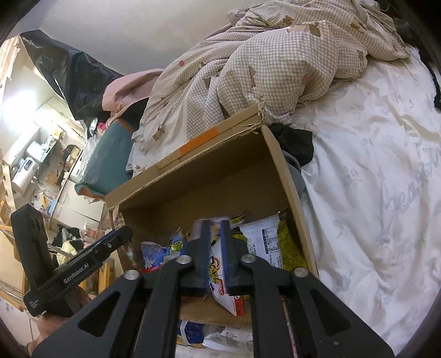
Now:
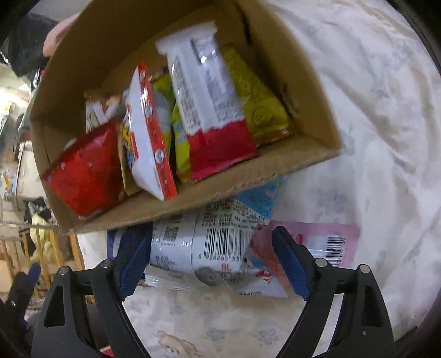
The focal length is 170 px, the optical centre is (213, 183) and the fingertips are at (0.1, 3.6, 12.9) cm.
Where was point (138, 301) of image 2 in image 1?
[183, 355]
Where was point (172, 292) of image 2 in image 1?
[215, 353]
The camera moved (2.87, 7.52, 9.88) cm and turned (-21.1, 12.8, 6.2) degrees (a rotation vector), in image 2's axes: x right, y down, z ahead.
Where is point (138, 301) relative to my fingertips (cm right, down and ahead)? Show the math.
Match in image 1: (183, 355)
Lens distortion: too large to triangulate
Depth by eye ≈ 18.7 cm
Right of the camera ≈ -11.1 cm
Down from the camera ≈ 17.6 cm
Offset = (right, down, depth) - fingertips = (-11.1, 17.6, 18.7) - (0.1, 3.6, 12.9) = (-11.2, 14.0, 5.8) cm
If I closed now, would that point be between the fingertips? no
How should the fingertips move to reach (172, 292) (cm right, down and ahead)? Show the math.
Match in image 1: (215, 353)
Lens distortion: too large to triangulate
Depth by eye ≈ 16.4 cm
Right of the camera ≈ -4.8 cm
Down from the camera ≈ 12.8 cm
Offset = (right, down, depth) - fingertips = (-4.8, 12.8, 16.4) - (0.1, 3.6, 12.9) = (-4.9, 9.2, 3.5) cm
If I closed now, would that point be between the fingertips? no
